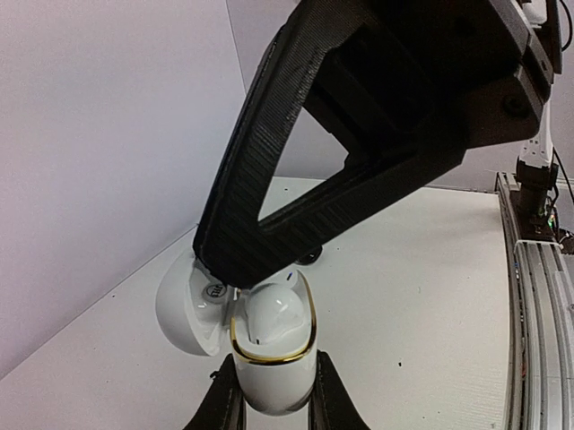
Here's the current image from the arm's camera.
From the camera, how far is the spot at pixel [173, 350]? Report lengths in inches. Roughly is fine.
Roughly 16 inches.

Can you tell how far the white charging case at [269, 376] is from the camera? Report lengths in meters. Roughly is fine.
The camera is 0.06 meters from the white charging case at [269, 376].

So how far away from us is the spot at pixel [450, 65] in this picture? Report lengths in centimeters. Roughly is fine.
Close to 7 centimeters.

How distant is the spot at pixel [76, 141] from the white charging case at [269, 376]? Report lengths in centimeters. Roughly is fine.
~61 centimeters

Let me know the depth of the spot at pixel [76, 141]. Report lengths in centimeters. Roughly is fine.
Approximately 50 centimeters.

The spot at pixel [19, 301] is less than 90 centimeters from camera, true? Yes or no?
Yes.

